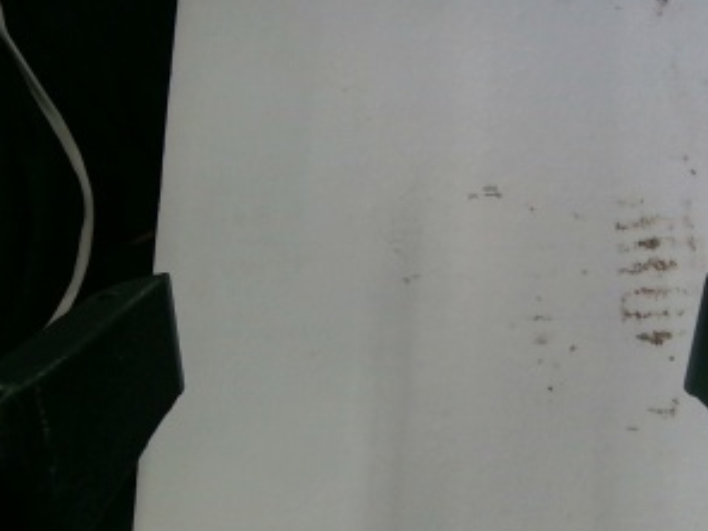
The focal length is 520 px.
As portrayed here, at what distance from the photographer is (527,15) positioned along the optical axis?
0.873 feet

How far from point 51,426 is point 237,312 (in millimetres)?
185

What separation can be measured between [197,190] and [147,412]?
0.624 ft

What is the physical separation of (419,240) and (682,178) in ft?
0.446

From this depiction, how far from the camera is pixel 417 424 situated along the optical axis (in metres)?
0.236

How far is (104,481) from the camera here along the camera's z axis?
73 mm

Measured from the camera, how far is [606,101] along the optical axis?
256mm

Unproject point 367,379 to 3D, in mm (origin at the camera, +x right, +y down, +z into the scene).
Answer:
(7, 52, 240)

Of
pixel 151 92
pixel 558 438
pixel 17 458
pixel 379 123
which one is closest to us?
pixel 17 458

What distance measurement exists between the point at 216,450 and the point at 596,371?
0.178 meters

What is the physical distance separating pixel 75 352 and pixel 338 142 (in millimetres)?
207

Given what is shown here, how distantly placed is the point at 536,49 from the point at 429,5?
61mm

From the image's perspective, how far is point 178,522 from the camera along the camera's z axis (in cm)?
23.4

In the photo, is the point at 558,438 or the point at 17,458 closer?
the point at 17,458

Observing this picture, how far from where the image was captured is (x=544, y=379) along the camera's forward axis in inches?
9.30

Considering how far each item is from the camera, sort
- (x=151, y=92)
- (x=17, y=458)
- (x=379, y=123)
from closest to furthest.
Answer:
1. (x=17, y=458)
2. (x=379, y=123)
3. (x=151, y=92)

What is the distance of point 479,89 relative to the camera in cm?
26.0

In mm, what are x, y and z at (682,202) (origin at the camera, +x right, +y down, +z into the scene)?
(163, -31, 246)

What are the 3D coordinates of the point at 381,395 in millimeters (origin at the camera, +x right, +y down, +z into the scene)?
(13, 60, 239)

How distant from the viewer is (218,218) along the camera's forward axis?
256mm

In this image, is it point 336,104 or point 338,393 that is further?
point 336,104

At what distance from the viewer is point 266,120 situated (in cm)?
26.3

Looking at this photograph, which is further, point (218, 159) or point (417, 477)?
point (218, 159)
